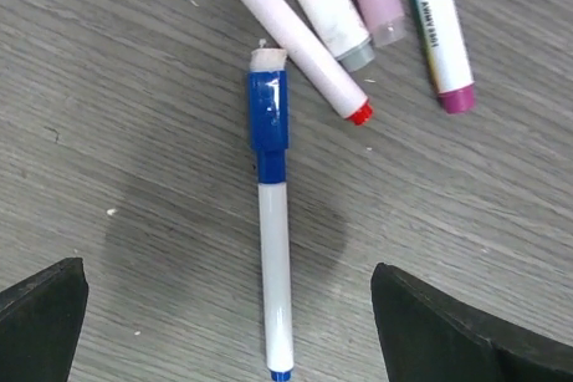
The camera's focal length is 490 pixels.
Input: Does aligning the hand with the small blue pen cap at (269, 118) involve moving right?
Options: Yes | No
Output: Yes
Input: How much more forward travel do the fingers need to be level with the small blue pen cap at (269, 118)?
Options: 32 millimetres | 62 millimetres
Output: 32 millimetres
